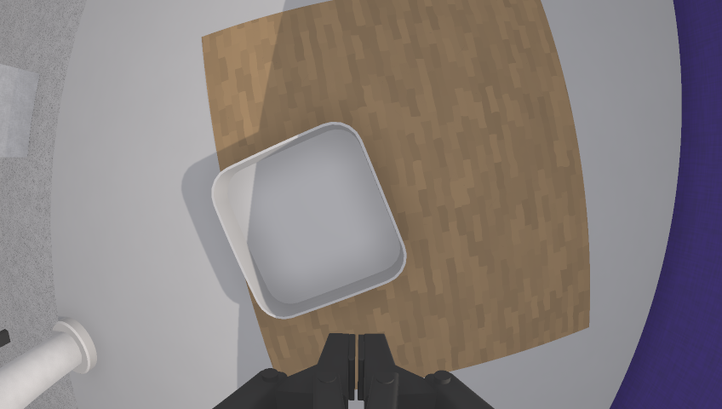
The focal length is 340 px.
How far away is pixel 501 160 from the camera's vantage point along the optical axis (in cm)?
34.3

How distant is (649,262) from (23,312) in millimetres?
2852

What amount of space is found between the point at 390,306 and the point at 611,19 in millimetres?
465

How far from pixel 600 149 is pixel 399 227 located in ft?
0.865

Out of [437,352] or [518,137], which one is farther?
[437,352]

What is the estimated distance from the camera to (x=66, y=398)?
4.708 feet

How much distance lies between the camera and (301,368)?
0.368 m

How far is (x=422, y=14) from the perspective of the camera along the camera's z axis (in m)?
0.329

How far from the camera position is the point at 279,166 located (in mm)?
343

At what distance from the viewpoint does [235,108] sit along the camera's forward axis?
34.1 cm

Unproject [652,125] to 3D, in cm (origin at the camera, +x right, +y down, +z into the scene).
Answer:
(38.9, -10.5, 33.5)

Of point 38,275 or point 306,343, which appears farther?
point 38,275

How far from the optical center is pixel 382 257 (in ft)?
1.150

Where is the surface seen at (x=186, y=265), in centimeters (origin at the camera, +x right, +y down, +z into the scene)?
(-20.2, 7.0, 35.8)

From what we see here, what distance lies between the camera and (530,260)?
1.157ft

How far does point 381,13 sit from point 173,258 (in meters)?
0.362
